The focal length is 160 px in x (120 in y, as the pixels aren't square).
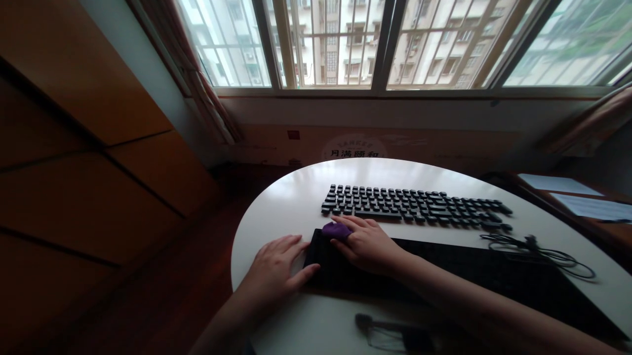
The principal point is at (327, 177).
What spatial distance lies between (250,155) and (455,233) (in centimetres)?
173.3

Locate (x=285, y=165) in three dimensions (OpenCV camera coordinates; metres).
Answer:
(-0.429, -0.167, 1.611)

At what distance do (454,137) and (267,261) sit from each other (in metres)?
1.50

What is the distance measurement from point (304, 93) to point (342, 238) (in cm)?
133.0

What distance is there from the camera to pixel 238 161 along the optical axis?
155.8 cm

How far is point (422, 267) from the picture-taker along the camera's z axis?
0.23 m

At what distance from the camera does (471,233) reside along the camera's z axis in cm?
35.2

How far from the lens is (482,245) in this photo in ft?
1.05

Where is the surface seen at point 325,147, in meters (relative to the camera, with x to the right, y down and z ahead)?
(-0.018, -0.367, 1.418)

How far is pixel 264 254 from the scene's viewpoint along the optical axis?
0.28m

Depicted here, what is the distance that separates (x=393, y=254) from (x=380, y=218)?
155mm

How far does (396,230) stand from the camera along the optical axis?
35.7 cm

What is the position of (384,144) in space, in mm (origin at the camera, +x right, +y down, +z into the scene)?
(482, -379, 1321)

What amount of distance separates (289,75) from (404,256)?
4.927 feet

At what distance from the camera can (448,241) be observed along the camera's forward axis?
0.33 m

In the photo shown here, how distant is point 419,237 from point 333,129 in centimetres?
120.5

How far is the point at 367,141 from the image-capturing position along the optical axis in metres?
1.33

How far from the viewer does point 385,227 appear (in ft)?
1.21
